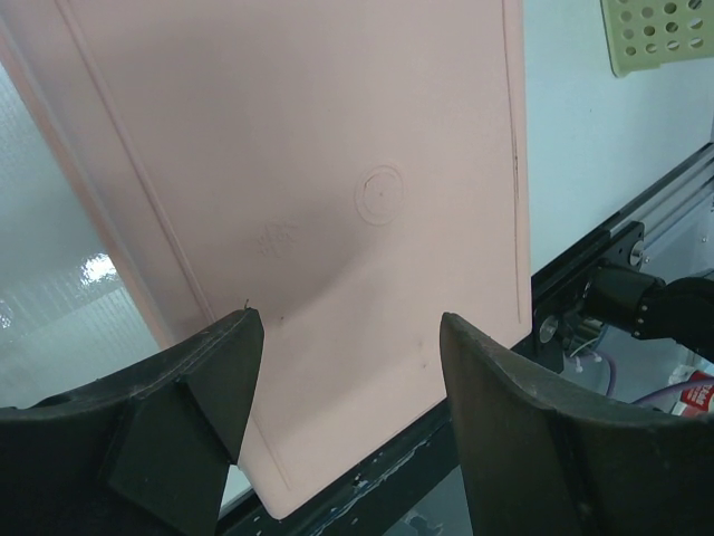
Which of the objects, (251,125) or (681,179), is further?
(681,179)

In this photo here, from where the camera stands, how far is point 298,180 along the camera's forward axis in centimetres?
15.7

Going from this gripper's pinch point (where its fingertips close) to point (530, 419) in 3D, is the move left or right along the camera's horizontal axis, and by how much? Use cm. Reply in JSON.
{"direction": "right", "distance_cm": 3.0}

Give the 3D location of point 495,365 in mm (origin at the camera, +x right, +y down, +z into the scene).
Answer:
(29, 20, 92)

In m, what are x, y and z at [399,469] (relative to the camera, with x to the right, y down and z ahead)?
(0.035, 0.175, 0.382)

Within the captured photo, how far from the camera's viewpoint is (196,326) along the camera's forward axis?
15.4cm

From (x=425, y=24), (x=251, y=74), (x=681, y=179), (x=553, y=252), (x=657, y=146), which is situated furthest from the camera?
(x=681, y=179)

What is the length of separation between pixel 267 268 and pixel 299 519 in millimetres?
259

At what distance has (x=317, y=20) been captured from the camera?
143mm

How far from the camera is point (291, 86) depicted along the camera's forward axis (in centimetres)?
14.5

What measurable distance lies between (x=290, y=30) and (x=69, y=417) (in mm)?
127

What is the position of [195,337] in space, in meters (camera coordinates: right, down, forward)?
(-0.042, 0.017, 0.112)

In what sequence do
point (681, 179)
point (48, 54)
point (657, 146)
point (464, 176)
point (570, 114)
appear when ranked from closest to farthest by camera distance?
point (48, 54)
point (464, 176)
point (570, 114)
point (657, 146)
point (681, 179)

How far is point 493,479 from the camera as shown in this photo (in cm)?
8.4

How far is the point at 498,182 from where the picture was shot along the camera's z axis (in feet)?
0.697

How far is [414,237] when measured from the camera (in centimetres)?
19.5

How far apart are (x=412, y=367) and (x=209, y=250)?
0.393 ft

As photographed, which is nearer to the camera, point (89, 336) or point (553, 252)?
point (89, 336)

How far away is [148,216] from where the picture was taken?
0.446 feet

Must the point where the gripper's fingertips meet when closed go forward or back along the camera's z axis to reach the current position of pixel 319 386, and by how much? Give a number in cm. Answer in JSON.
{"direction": "forward", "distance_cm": 4.2}

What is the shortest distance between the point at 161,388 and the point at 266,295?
0.278 feet

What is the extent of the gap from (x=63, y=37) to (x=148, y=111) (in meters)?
0.025

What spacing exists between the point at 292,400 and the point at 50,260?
0.128 m

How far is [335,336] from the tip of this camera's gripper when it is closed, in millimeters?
41

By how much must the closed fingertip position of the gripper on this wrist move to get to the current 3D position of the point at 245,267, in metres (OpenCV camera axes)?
(-0.036, -0.017, 0.007)

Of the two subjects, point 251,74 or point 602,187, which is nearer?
point 251,74

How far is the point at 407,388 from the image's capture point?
0.224m
